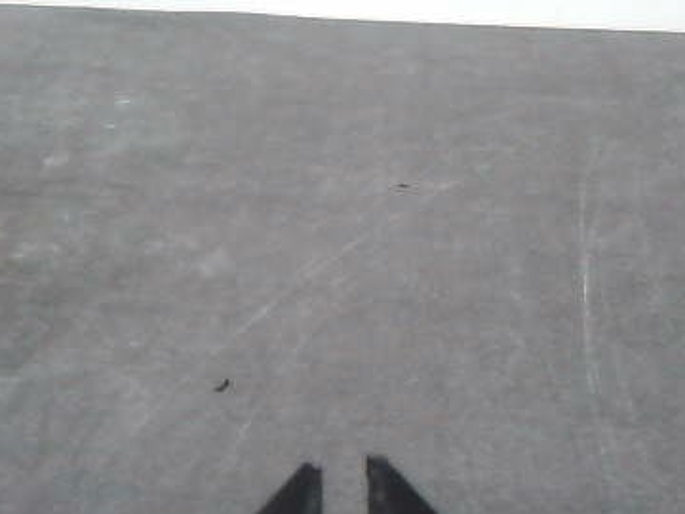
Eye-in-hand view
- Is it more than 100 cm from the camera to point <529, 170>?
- No.
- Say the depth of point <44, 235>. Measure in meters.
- In this image, the depth of point <44, 235> is roughly 0.395 m.
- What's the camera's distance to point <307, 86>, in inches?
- The distance from the camera to point <307, 86> is 22.4 in.
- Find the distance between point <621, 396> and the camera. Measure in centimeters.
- Point <621, 396> lies at roughly 31.4 cm from the camera.
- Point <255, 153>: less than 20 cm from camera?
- No.
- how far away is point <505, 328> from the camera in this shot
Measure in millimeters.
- The range from the camera to point <505, 328> is 348 mm.
